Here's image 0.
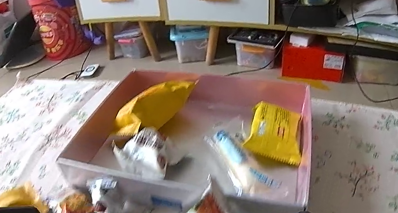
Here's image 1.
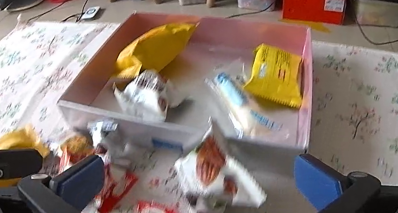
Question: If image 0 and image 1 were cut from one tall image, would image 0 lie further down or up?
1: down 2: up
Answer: 2

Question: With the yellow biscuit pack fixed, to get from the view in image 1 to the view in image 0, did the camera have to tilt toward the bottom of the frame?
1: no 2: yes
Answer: 1

